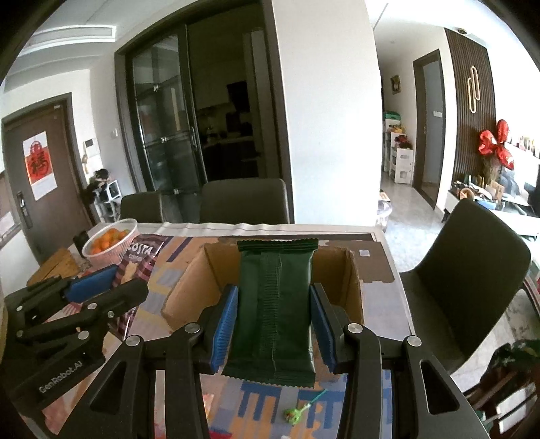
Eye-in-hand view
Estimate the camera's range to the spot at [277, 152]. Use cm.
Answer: 140.7 cm
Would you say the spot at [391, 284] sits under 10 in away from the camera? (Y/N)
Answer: N
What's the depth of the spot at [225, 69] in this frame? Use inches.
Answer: 48.6 in
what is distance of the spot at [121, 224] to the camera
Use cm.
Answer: 68.5 cm
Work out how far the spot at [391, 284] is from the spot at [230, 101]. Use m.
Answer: 1.647 m
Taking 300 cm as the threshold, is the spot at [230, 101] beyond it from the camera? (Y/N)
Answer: N
